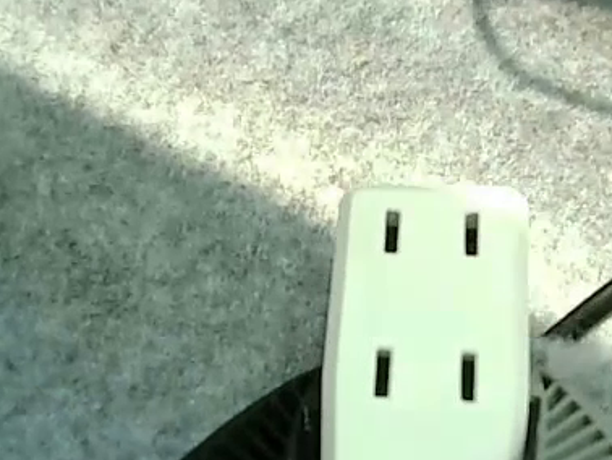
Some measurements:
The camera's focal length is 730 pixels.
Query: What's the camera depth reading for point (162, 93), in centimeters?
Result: 16.1 cm
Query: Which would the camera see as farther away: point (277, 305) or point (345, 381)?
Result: point (277, 305)
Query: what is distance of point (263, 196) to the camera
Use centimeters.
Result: 14.8 cm
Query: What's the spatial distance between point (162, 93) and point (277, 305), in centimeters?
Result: 5.3 cm
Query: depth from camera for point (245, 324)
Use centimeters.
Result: 14.0 cm
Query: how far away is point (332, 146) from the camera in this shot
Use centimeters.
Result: 14.9 cm
